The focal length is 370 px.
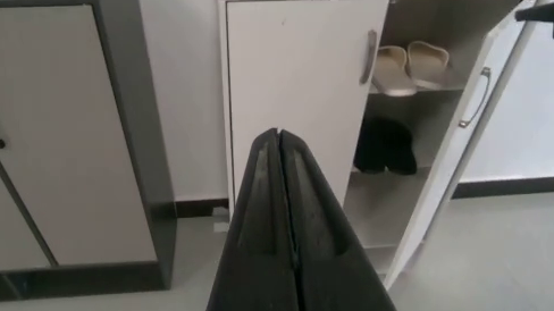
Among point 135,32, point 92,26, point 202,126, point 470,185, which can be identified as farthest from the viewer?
point 470,185

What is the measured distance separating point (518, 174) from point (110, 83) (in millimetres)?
1415

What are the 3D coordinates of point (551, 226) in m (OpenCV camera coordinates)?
(0.898, 0.234, 1.281)

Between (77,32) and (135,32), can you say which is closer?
(77,32)

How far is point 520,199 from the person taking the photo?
135.2 cm

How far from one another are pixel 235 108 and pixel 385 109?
49.8cm

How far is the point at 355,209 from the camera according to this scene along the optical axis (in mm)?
1073

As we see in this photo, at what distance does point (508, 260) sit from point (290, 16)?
1048mm

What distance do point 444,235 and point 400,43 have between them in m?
0.647

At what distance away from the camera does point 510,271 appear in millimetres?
1145

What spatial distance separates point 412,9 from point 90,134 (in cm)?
75.2

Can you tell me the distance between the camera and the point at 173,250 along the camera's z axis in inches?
42.41

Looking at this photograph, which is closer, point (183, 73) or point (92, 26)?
point (92, 26)

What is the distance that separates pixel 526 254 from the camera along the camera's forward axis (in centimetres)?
119.3

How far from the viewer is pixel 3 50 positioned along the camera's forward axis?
0.539m

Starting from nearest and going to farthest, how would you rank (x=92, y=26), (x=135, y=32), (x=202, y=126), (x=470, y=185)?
(x=92, y=26)
(x=135, y=32)
(x=202, y=126)
(x=470, y=185)

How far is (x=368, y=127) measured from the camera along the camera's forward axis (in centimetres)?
96.9

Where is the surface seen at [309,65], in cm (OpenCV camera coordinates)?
(5.3, -15.4, 63.9)

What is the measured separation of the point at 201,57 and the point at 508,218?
1.122 meters

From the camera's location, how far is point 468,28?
0.790 meters

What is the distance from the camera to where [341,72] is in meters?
0.657

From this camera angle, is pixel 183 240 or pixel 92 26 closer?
pixel 92 26

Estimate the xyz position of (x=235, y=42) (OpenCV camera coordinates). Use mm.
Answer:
(-68, -181, 592)
